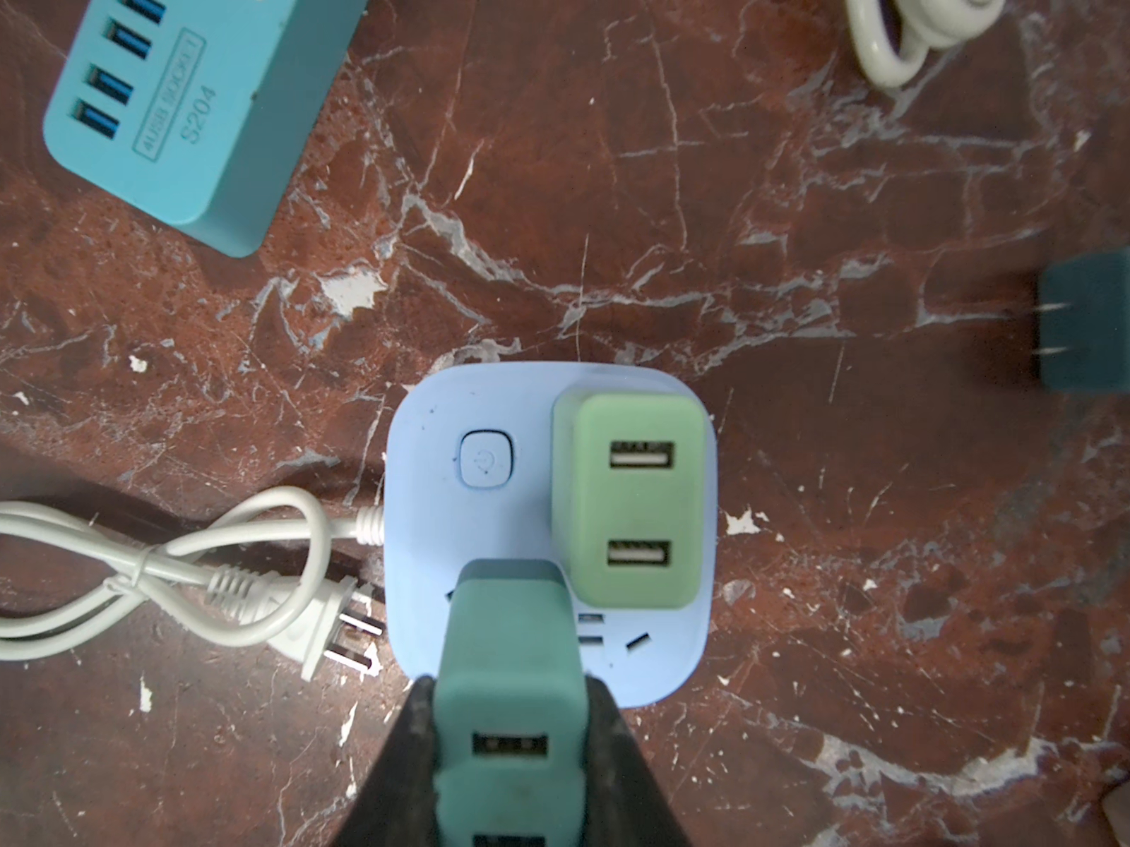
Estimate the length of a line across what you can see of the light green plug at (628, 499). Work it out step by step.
Physical size: about 4.0 cm
Opposite edges: (626, 607), (630, 393)
Size in the image = sqrt((630 - 626)^2 + (607 - 393)^2) = 214 px
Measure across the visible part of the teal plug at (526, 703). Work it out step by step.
Physical size: about 2.5 cm
Opposite edges: (433, 703), (587, 703)
Size in the image = 587 - 433 = 154 px
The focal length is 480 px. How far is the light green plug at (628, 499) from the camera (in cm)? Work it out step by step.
Distance = focal length * physical size / size in the image = 480 * 4.0 / 214 = 9.0 cm
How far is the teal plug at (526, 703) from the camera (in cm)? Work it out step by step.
Distance = focal length * physical size / size in the image = 480 * 2.5 / 154 = 7.8 cm
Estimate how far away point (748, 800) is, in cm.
18.0
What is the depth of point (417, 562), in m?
0.142
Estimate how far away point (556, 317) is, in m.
0.166
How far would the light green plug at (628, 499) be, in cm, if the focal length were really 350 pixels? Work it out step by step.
Distance = focal length * physical size / size in the image = 350 * 4.0 / 214 = 6.5 cm
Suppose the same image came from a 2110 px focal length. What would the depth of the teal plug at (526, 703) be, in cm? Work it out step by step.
Distance = focal length * physical size / size in the image = 2110 * 2.5 / 154 = 34.3 cm
